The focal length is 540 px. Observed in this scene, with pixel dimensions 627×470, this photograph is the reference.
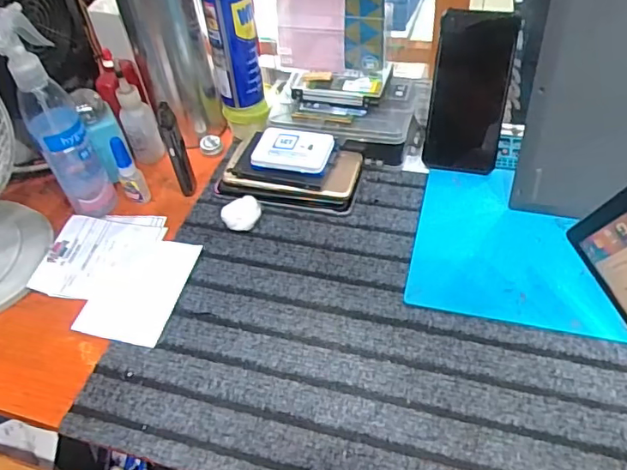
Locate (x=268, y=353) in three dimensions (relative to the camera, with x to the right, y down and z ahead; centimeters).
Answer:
(-3.9, 10.3, 46.2)

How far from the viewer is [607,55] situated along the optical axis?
46.0 centimetres

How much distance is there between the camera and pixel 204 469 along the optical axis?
0.402 m

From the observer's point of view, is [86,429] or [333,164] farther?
[333,164]

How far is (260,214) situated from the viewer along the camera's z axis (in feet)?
1.839

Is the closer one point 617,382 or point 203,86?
point 617,382

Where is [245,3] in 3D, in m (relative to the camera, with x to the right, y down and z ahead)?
(-0.071, -0.244, 0.562)

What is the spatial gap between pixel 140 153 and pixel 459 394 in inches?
17.73

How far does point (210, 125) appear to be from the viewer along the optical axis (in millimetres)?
671

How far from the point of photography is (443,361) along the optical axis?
0.445 m

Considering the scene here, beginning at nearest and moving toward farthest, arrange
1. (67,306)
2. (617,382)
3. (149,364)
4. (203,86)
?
(617,382) < (149,364) < (67,306) < (203,86)

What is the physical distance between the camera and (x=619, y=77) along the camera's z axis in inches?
18.36

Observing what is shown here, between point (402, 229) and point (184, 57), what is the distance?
0.314 metres

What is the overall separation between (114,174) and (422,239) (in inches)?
13.56

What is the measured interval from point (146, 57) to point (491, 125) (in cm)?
38.2

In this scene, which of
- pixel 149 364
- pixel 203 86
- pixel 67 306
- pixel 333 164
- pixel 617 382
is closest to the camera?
pixel 617 382

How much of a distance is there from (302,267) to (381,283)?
0.078 meters

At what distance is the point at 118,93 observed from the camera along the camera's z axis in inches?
23.42

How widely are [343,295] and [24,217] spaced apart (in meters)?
0.344

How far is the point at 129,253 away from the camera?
55.6cm

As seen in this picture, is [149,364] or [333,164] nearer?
[149,364]

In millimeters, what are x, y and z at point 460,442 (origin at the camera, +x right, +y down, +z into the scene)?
(109, 154, 399)

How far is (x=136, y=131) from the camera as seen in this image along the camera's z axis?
621 mm
